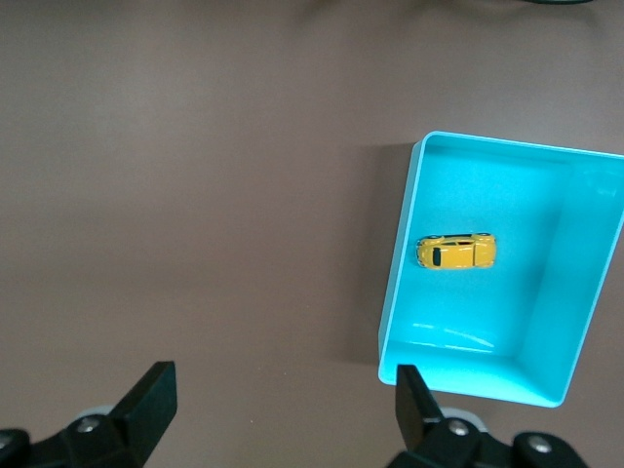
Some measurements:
Input: distance from camera to the turquoise bin @ (586,293)?
A: 96.3 centimeters
B: 203.7 centimeters
C: 45.5 centimeters
D: 21.5 centimeters
Output: C: 45.5 centimeters
Input: How wide is the yellow beetle car @ (456,252), for grasping purposes?
A: 9.0 centimeters
B: 18.5 centimeters
C: 2.2 centimeters
D: 4.4 centimeters
Output: D: 4.4 centimeters
Input: what depth is the yellow beetle car @ (456,252) at
A: 27.8 centimeters
B: 94.0 centimeters
C: 15.1 centimeters
D: 51.1 centimeters
Output: D: 51.1 centimeters
Input: How far is the yellow beetle car @ (456,252) located from the turquoise bin @ (586,293)?
A: 47.6 centimeters
B: 15.7 centimeters
C: 27.3 centimeters
Output: B: 15.7 centimeters
Input: how long the yellow beetle car @ (456,252) is?
A: 3.7 centimeters
B: 10.5 centimeters
C: 7.4 centimeters
D: 5.2 centimeters
Output: B: 10.5 centimeters
